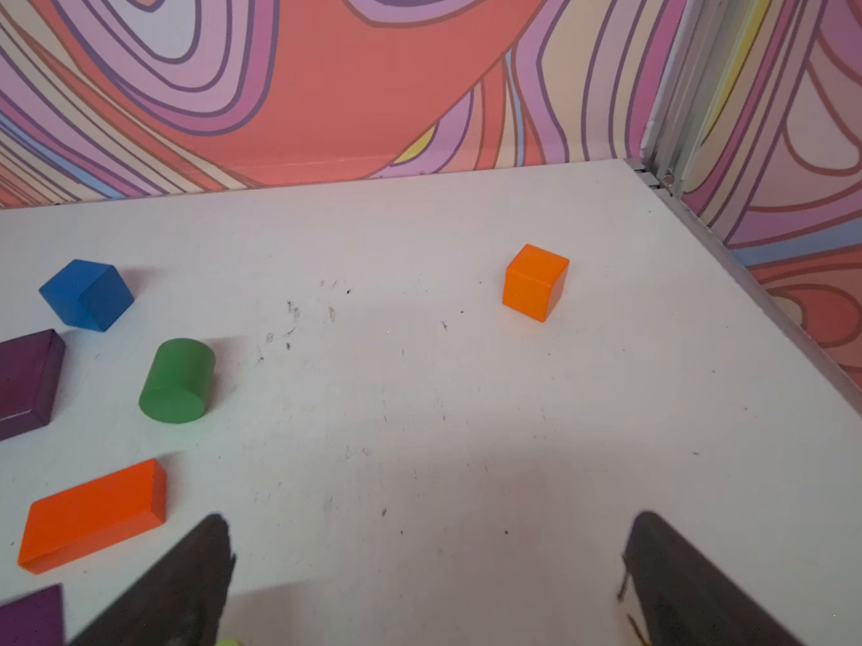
[request] If I add a logo on one half, which half keeps it off the purple block near [12, 409], right or left?
[reply] Right.
[request] Suppose a hand presses on the camera-view left side of the purple block near [12, 409] and shoves it sideways; will the purple block near [12, 409] go toward the gripper or away from the gripper?
[reply] Toward the gripper.
